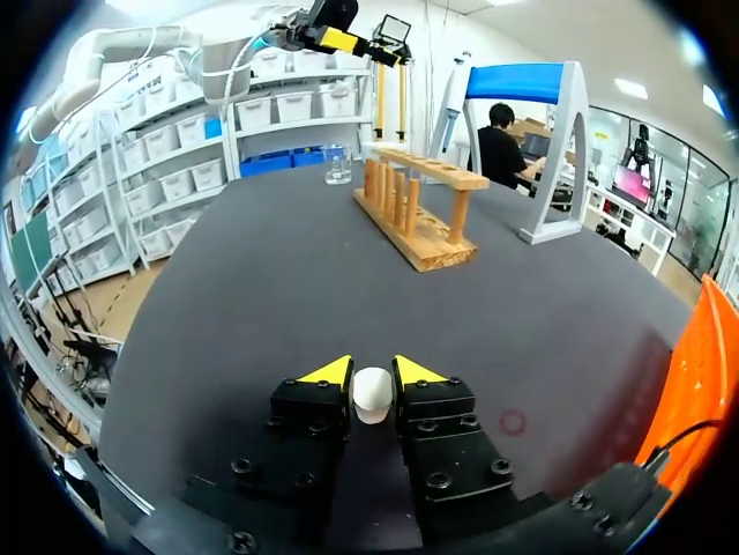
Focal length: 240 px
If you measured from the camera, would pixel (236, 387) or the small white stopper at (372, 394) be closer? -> The small white stopper at (372, 394).
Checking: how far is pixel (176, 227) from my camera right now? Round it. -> Around 152 cm.
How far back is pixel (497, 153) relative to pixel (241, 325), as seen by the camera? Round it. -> Around 125 cm.
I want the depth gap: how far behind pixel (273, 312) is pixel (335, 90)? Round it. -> Around 127 cm.
